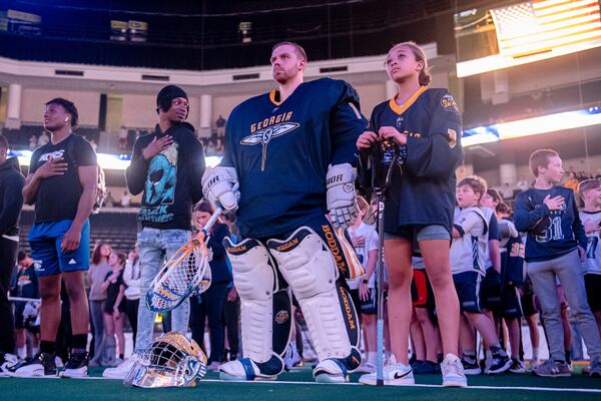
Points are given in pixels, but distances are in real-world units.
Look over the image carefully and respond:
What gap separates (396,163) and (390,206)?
242 mm

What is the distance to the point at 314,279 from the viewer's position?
2875mm

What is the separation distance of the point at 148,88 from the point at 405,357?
29.7 m

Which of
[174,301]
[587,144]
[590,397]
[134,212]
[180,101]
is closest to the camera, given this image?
[590,397]

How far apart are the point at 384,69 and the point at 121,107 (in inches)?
544

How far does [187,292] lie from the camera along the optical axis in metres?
2.92

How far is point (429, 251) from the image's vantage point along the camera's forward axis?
9.96 feet

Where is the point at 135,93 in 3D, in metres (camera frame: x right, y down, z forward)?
(-8.54, -5.53, 31.25)

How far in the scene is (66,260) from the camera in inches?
162

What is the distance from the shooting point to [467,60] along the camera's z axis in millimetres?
23875

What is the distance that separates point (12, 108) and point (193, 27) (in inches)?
385

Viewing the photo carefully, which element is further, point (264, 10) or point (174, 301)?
point (264, 10)

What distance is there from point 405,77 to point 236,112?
0.97m

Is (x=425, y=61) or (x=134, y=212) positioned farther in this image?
(x=134, y=212)

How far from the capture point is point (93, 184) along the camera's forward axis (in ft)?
14.2

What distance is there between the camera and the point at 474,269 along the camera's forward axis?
5.09 m

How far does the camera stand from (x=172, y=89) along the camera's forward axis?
4.26 metres

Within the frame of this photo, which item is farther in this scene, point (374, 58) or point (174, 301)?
point (374, 58)

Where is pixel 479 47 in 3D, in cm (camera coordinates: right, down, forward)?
(695, -594, 2345)

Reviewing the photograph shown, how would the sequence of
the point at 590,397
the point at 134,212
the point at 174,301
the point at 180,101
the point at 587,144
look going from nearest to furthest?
1. the point at 590,397
2. the point at 174,301
3. the point at 180,101
4. the point at 587,144
5. the point at 134,212

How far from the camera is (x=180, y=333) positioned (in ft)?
10.5

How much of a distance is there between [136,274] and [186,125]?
4.30 meters

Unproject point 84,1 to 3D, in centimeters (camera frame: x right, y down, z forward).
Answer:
(-1095, -1008, 3059)
